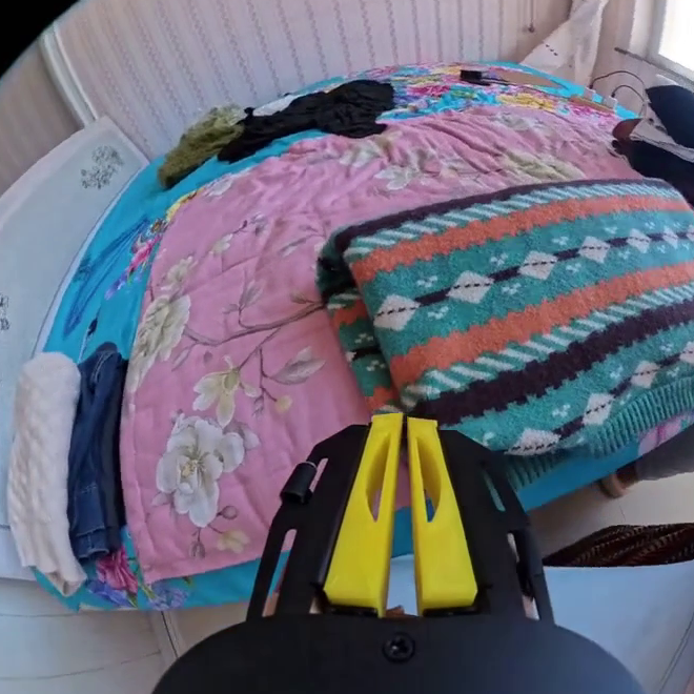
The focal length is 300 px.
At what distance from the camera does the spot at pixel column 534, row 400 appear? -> 230 mm.
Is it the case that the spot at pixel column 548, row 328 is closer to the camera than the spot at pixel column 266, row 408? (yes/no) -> Yes.
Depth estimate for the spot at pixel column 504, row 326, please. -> 259 mm.
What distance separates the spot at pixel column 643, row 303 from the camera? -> 234 mm.
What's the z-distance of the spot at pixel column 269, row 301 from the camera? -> 390 mm.
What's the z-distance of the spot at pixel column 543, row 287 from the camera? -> 264 mm.
